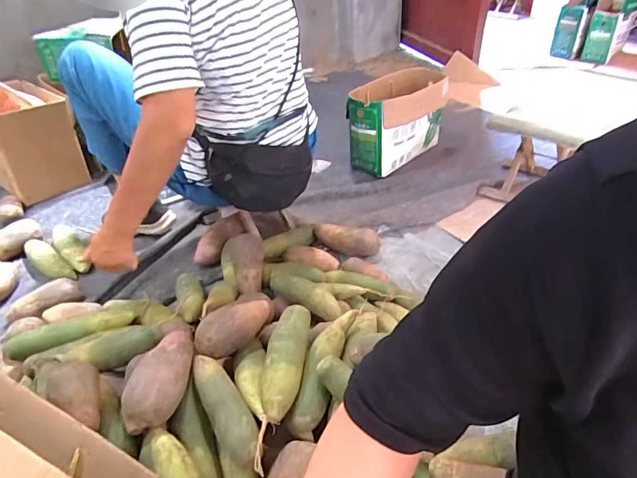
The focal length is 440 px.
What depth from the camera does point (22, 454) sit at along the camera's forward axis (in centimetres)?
47.1

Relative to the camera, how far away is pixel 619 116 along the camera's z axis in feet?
6.984

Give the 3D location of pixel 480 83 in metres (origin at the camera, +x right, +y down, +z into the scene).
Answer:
(0.860, -0.823, 2.279)

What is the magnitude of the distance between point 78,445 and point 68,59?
2.726 feet

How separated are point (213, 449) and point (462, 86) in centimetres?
213.0

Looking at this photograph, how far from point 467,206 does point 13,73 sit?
1.766 m

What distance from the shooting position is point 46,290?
1.031m

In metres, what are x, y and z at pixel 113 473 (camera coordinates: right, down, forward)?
(-0.265, 0.305, 0.593)

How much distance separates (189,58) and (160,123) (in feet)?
0.422

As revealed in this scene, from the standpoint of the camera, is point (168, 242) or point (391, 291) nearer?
point (391, 291)

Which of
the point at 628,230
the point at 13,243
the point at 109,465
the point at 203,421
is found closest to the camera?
the point at 628,230

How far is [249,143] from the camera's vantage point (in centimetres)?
95.8

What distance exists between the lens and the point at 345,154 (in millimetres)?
1653

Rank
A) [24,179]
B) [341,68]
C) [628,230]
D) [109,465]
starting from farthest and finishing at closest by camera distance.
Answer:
[341,68], [24,179], [109,465], [628,230]

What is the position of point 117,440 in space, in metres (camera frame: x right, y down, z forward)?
(-0.289, 0.291, 0.660)

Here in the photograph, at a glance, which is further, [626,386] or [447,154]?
[447,154]

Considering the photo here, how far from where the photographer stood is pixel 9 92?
140.7cm

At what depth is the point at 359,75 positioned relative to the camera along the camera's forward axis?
2518 mm

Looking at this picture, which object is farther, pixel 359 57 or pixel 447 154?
pixel 359 57

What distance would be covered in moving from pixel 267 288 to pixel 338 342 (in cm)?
39.8

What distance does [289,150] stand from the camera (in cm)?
101.5

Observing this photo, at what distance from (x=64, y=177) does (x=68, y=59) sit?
0.607 meters

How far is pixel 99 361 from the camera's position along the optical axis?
765 millimetres
